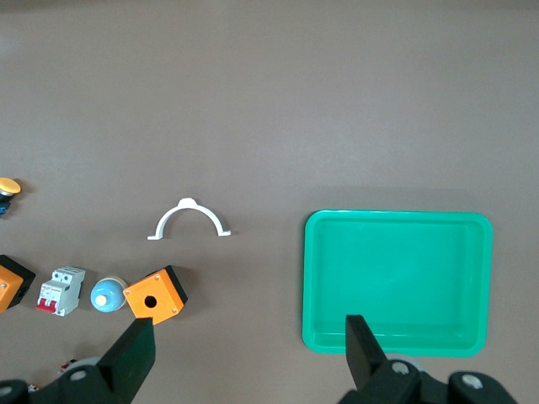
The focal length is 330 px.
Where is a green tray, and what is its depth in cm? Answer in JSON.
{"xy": [410, 271], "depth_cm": 60.6}
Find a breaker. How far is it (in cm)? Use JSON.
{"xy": [61, 292], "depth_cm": 55.5}
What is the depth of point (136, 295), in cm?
55.5
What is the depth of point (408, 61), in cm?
58.2
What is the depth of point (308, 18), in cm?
58.1
